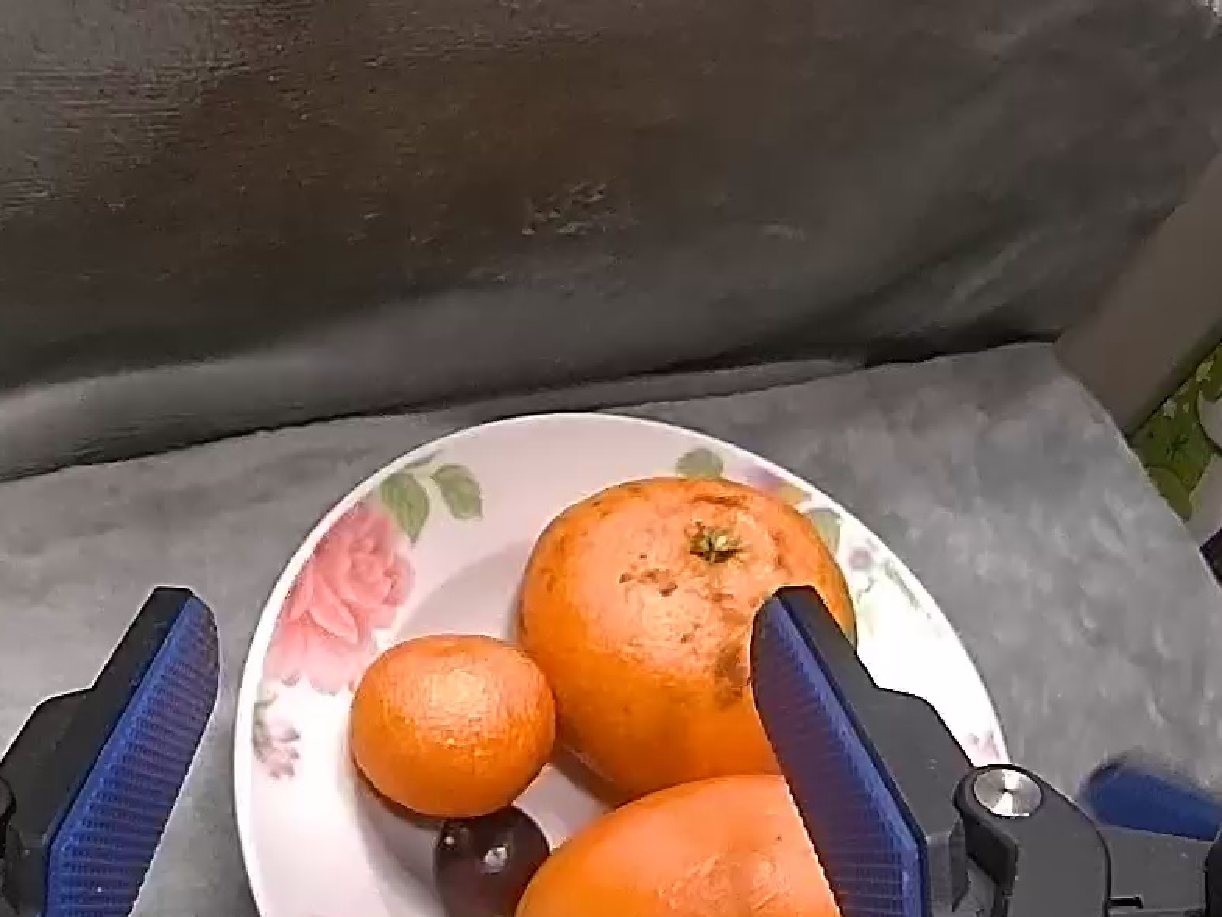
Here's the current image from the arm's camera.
Camera directions only: what left/right, up/down and forward/back move takes the small orange fruit at (455, 719) to the floral plate at (429, 543)? I need it in cm. Round it. Positive means right and down and forward. Format: JSON -> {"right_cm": -1, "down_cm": -2, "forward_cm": 5}
Does the small orange fruit at (455, 719) come in narrower than 5 cm? Format: JSON -> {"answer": true}
